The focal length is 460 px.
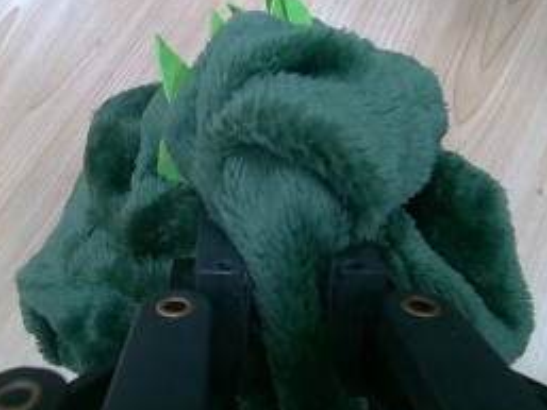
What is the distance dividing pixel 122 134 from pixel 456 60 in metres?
0.226

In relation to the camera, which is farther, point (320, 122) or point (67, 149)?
point (67, 149)

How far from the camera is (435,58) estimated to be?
28.0 centimetres

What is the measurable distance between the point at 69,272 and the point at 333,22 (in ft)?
0.757

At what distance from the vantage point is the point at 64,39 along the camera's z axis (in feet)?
0.898

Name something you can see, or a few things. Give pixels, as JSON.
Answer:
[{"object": "plush toy", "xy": [303, 154]}]

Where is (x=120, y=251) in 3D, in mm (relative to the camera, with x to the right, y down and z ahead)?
(-39, 12, 114)

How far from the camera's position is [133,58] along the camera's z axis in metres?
0.272

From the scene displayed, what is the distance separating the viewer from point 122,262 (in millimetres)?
113

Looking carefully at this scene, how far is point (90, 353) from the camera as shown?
4.16 inches

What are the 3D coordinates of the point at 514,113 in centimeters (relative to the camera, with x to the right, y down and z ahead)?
(13.2, -5.1, 27.2)

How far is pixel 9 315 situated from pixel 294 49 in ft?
0.731

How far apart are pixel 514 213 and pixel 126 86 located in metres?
0.225

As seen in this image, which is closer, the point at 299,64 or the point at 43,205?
the point at 299,64

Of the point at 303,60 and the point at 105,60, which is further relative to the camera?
the point at 105,60

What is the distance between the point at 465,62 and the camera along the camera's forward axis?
0.279 m

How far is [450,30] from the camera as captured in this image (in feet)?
0.936

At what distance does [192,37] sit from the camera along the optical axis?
0.911 feet
